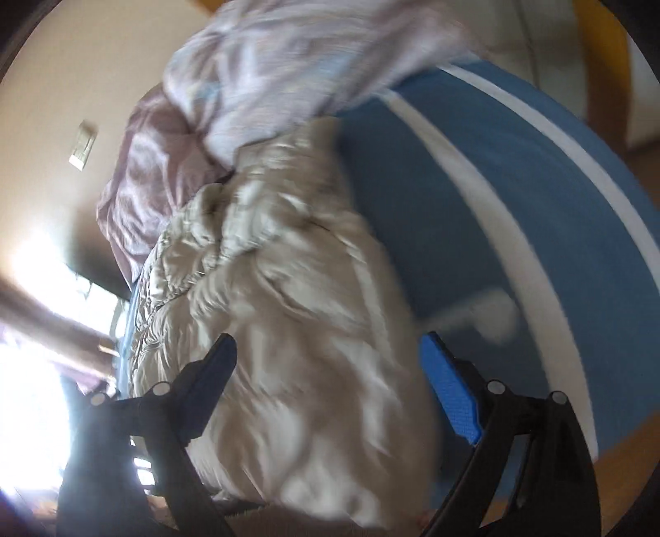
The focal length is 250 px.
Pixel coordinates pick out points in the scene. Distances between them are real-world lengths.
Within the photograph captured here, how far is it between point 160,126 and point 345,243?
1.772 ft

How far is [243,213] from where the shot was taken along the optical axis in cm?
26.8

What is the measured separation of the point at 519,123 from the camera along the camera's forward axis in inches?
7.04

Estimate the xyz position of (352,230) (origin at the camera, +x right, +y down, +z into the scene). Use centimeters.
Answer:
(2.0, -3.3, 20.9)

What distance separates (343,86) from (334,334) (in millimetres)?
383

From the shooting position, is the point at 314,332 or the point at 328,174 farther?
the point at 328,174

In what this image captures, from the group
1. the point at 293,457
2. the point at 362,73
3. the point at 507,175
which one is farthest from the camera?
the point at 362,73

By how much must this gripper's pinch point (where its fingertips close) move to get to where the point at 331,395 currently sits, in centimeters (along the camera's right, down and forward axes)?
(0.1, 4.5, 2.2)

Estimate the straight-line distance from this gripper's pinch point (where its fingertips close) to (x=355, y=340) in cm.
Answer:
3.9

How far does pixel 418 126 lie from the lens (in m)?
0.259

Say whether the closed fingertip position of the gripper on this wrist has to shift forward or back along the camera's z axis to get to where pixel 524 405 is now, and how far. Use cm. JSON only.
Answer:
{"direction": "back", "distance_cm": 7.4}

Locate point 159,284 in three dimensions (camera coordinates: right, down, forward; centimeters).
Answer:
(-29.3, 2.6, 36.5)

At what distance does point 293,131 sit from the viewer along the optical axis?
29.7cm

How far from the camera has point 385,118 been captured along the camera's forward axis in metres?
0.300

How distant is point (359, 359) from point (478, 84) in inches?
14.57

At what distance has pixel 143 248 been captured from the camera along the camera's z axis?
62.2cm

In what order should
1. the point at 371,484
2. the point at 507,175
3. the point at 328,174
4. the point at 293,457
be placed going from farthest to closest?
the point at 328,174 → the point at 507,175 → the point at 293,457 → the point at 371,484

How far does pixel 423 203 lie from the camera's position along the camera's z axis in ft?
0.700

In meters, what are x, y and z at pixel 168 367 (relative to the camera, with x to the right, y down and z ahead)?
(-0.216, 0.132, 0.273)

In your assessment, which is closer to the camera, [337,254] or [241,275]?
[337,254]

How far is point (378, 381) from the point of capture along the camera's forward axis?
13.8 centimetres

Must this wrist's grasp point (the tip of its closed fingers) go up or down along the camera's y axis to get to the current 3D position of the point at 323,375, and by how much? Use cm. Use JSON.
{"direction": "down", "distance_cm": 3.5}

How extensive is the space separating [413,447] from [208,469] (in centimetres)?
20.3

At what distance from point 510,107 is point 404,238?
0.220 meters

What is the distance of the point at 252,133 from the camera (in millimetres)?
414

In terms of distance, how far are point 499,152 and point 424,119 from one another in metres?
0.114

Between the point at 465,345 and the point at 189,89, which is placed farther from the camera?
the point at 189,89
